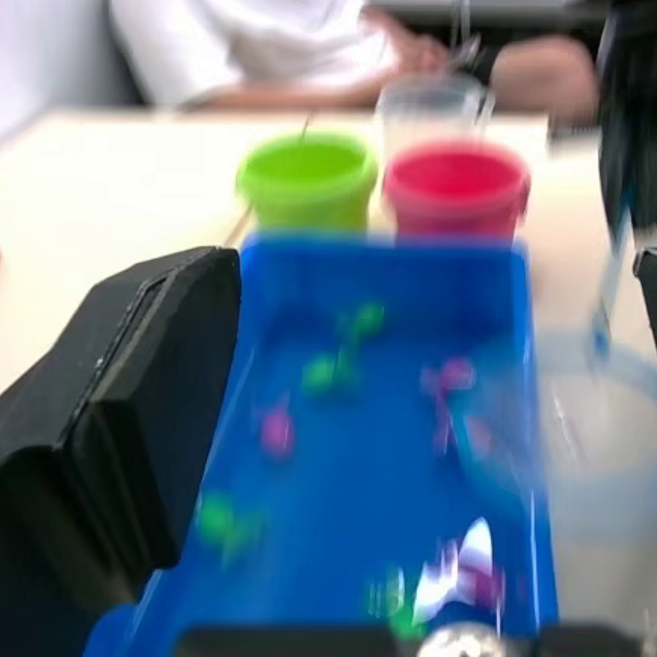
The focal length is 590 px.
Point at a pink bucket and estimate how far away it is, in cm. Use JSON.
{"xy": [456, 188], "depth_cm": 49.4}
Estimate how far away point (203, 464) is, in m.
0.079
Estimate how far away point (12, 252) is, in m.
0.547
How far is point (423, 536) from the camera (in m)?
0.296
